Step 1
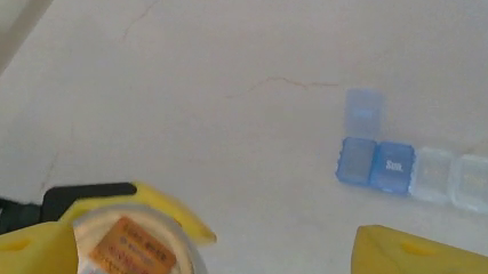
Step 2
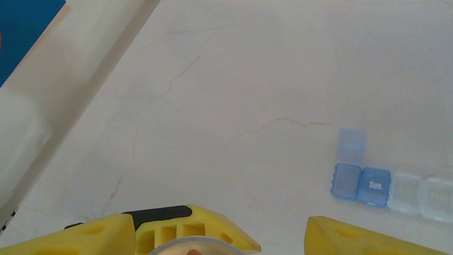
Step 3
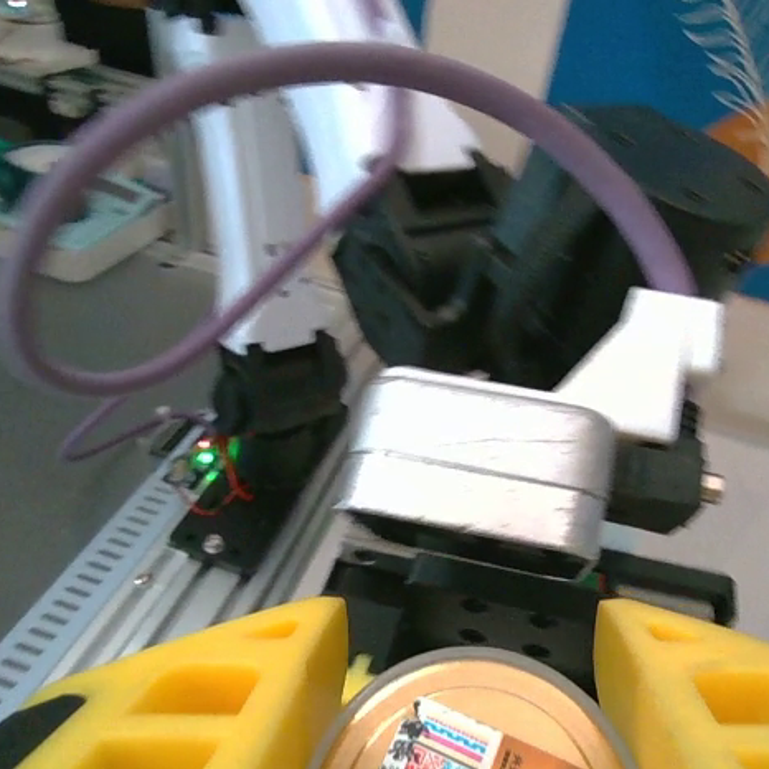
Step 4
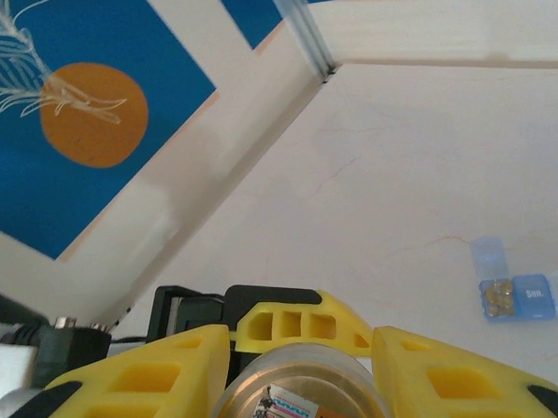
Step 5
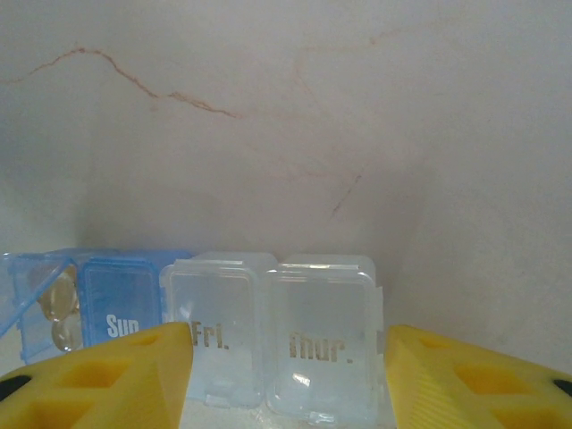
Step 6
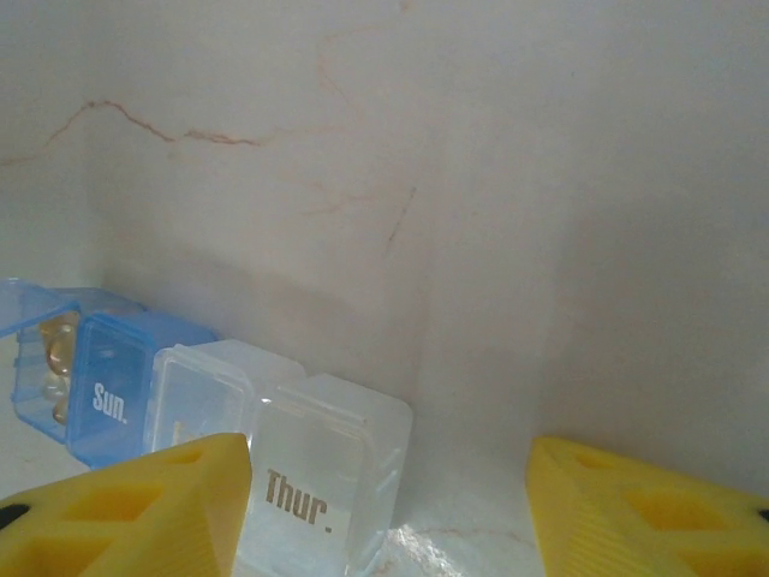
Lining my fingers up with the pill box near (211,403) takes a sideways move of 3.8 cm to the left.
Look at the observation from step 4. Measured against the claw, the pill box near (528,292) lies right.
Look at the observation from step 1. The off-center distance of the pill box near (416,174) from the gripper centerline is 15.7 cm to the right.
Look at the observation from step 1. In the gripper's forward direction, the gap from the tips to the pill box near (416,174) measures 21.0 cm.
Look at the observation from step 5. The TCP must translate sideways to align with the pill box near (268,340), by 0.5 cm to the left.
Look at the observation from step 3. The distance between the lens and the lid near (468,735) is 7.5 cm.
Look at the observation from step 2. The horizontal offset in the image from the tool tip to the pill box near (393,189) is 18.1 cm to the right.
